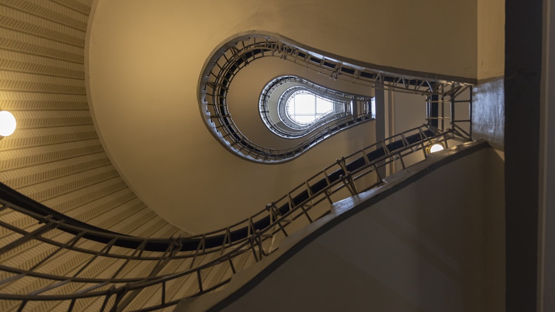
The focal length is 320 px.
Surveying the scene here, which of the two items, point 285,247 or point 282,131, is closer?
point 285,247

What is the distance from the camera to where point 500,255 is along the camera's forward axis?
2.69m

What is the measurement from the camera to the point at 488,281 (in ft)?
9.30

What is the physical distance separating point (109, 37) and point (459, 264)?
16.3ft

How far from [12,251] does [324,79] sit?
7.34 meters

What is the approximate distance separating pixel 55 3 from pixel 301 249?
4.05 metres

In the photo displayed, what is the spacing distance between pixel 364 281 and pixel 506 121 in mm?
1670

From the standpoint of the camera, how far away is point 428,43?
3137mm

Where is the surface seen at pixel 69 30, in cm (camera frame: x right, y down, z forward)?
(-271, -164, 416)

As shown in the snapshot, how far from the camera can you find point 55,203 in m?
3.99

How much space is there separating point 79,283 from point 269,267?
8.09 feet

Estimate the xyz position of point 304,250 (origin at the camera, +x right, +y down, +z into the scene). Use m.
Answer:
(0.19, 0.69, 2.31)

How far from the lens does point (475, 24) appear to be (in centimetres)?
298

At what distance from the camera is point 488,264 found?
2.83 metres

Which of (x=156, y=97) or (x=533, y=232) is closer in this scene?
(x=533, y=232)

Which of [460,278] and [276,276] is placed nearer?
[276,276]

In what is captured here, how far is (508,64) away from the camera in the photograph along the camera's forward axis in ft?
8.14

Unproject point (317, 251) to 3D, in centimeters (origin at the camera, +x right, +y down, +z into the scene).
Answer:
(30, 71, 235)

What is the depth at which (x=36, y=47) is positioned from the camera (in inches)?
149

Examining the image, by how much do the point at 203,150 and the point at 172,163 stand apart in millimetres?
558

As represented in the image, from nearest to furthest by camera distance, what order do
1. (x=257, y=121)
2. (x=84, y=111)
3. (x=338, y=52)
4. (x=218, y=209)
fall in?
(x=338, y=52)
(x=84, y=111)
(x=218, y=209)
(x=257, y=121)

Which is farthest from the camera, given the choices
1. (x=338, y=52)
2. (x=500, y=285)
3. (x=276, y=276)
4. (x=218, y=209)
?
(x=218, y=209)

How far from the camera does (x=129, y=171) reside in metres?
5.15
